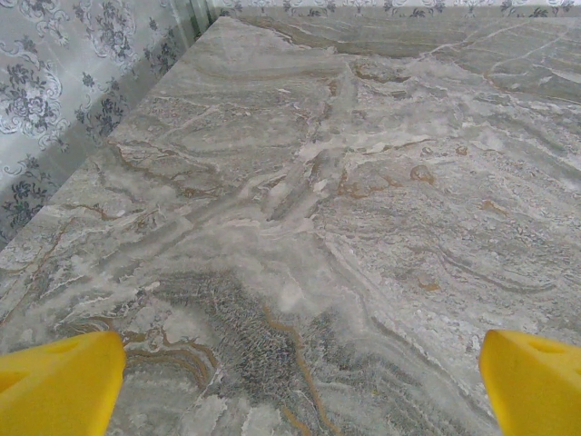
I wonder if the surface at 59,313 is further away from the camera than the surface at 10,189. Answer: No.
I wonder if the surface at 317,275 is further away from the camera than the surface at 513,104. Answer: No.
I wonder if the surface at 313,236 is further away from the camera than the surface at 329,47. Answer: No.
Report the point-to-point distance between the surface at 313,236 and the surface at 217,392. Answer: 8.9 centimetres.
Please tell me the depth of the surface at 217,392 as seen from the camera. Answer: 14.8 centimetres.
